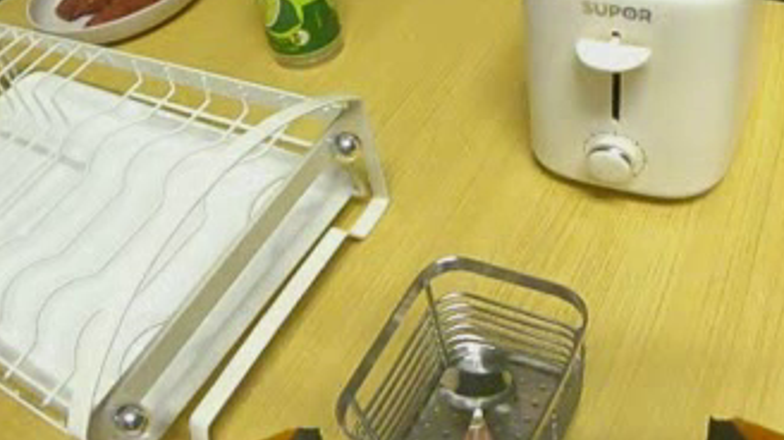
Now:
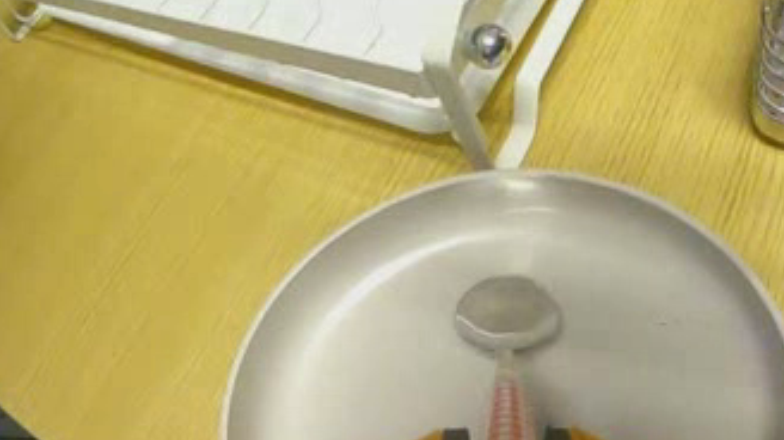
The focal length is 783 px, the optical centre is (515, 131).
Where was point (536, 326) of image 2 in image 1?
out of view
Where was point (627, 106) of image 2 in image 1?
out of view
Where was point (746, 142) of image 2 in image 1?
out of view
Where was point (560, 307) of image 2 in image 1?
out of view
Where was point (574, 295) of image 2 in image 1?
out of view
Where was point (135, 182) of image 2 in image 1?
out of view
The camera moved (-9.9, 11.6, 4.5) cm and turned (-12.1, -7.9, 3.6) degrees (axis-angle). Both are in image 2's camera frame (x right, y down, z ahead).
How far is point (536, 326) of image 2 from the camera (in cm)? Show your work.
Match in image 1: out of view, so can't triangulate
Depth by eye ≈ 25.9 cm
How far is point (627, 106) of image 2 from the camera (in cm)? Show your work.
Match in image 1: out of view, so can't triangulate
Depth by eye ≈ 32.7 cm
